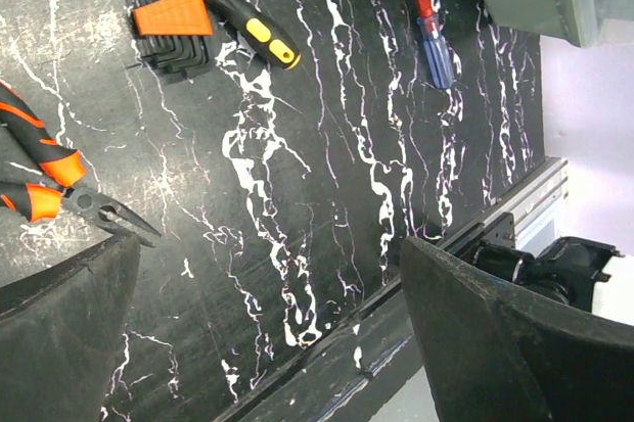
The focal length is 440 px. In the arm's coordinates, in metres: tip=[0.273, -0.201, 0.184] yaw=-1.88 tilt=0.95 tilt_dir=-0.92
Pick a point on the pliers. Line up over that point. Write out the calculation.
Pliers: at (34, 199)
Spot straight below the gripper: (103, 189)
Gap right in the picture ~ -0.043 m
Gap up in the picture ~ 0.000 m
Picture right, in the arm's axes = (cos(yaw), sin(yaw)) = (cos(-1.88), sin(-1.88)) = (-0.304, -0.953)
Picture up, in the arm's axes = (-sin(yaw), cos(yaw)) = (0.953, -0.304)
Move = gap right * picture right + gap up * picture up = -0.043 * (-0.304, -0.953) + 0.000 * (0.953, -0.304) = (0.013, 0.041) m
New position = tip + move = (0.273, -0.201) + (0.013, 0.041) = (0.286, -0.160) m
Length of the move = sqrt(0.013**2 + 0.041**2) = 0.043 m
Already lined up (within 0.02 m)? 0.043 >= 0.02, so no
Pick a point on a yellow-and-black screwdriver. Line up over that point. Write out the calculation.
Yellow-and-black screwdriver: at (268, 39)
Spot straight below the gripper: (103, 189)
Gap right in the picture ~ 0.112 m
Gap up in the picture ~ 0.101 m
Picture right, in the arm's axes = (cos(yaw), sin(yaw)) = (cos(-1.88), sin(-1.88)) = (-0.304, -0.953)
Picture up, in the arm's axes = (-sin(yaw), cos(yaw)) = (0.953, -0.304)
Move = gap right * picture right + gap up * picture up = 0.112 * (-0.304, -0.953) + 0.101 * (0.953, -0.304) = (0.062, -0.137) m
New position = tip + move = (0.273, -0.201) + (0.062, -0.137) = (0.335, -0.338) m
Length of the move = sqrt(0.062**2 + (-0.137)**2) = 0.150 m
Already lined up (within 0.02 m)? 0.150 >= 0.02, so no
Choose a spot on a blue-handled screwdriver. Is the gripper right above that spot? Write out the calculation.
Blue-handled screwdriver: at (437, 51)
Spot straight below the gripper: (103, 189)
Gap right in the picture ~ 0.336 m
Gap up in the picture ~ 0.117 m
Picture right, in the arm's axes = (cos(yaw), sin(yaw)) = (cos(-1.88), sin(-1.88)) = (-0.304, -0.953)
Picture up, in the arm's axes = (-sin(yaw), cos(yaw)) = (0.953, -0.304)
Move = gap right * picture right + gap up * picture up = 0.336 * (-0.304, -0.953) + 0.117 * (0.953, -0.304) = (0.009, -0.356) m
New position = tip + move = (0.273, -0.201) + (0.009, -0.356) = (0.282, -0.557) m
Length of the move = sqrt(0.009**2 + (-0.356)**2) = 0.356 m
Lined up (within 0.02 m)? 0.356 >= 0.02, so no
